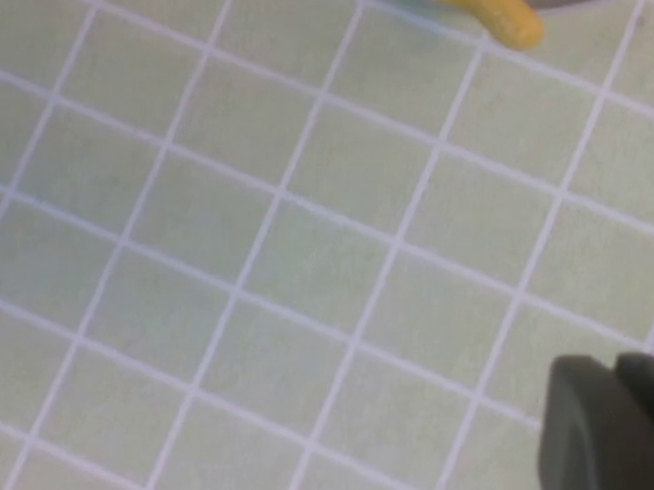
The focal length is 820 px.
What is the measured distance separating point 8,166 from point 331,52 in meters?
0.142

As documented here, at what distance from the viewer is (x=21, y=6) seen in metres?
0.352

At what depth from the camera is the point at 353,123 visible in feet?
1.116

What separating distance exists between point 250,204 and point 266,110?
0.130 feet

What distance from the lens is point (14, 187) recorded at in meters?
0.342

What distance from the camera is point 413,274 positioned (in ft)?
1.084

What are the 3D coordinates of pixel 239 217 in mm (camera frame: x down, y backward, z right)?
(-11, -337, -36)

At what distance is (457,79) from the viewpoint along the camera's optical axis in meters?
0.341

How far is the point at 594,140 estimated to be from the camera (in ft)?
1.098

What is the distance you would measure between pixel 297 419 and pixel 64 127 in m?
0.155

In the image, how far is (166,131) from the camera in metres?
0.342

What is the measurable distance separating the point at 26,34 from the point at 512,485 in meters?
0.270

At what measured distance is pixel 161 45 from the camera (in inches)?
13.68

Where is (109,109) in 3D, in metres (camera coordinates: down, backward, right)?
(-0.057, -0.345, -0.091)

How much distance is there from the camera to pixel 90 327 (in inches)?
13.08

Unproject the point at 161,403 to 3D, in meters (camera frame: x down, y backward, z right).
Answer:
(0.063, -0.327, -0.066)

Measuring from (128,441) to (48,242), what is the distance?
88 mm

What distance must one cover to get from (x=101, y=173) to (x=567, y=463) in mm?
283
